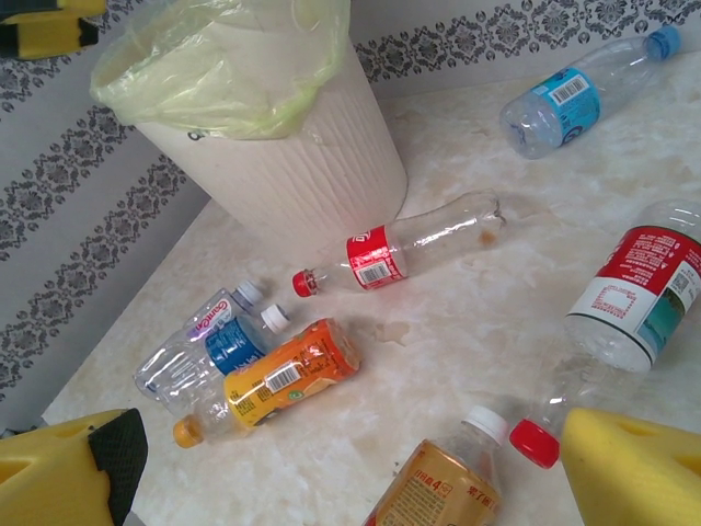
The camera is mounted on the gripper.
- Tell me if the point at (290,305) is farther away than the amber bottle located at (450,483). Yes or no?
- Yes
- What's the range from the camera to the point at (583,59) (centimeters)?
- 46.9cm, roughly.
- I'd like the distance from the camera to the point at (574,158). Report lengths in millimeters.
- It's 475mm away.
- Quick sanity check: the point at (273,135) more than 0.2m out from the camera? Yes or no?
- Yes
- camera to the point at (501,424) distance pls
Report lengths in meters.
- Roughly 0.305m from the viewpoint.
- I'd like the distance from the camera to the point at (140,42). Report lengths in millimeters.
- Looks like 504mm.
